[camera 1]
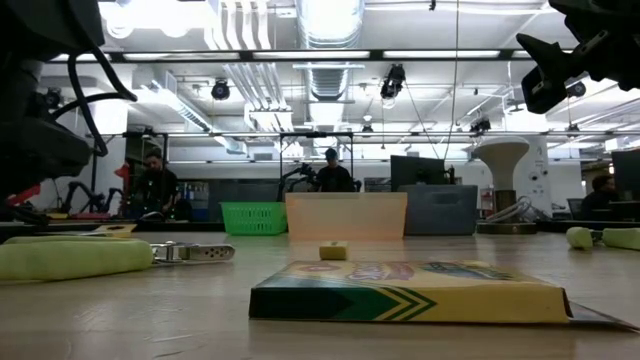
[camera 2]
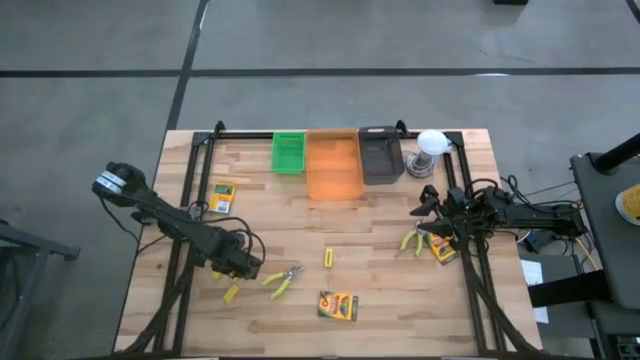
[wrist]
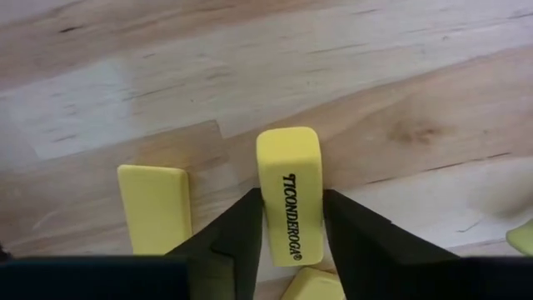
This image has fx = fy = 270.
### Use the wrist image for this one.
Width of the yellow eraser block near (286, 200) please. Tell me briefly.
About 0.021 metres.

